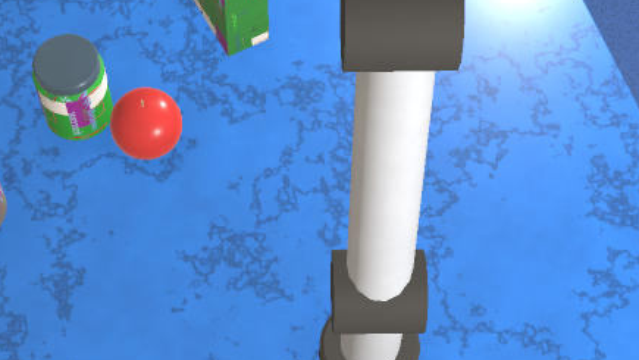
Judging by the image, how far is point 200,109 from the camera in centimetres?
150.8

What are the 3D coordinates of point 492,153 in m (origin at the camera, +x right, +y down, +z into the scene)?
(0.188, -0.028, 1.488)

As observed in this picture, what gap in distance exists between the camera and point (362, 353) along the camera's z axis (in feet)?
4.231

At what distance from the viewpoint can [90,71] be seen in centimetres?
140.4

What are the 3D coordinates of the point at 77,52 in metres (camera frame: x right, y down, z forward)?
(-0.255, -0.134, 1.414)

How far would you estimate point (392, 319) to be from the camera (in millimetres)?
1197

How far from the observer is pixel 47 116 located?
1.458m

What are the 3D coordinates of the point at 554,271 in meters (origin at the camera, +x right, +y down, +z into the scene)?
(0.245, 0.095, 1.423)

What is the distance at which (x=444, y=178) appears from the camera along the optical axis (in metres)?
1.472

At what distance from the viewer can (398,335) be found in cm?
127.4

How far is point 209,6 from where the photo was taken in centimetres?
151.9

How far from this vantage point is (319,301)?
1401 millimetres
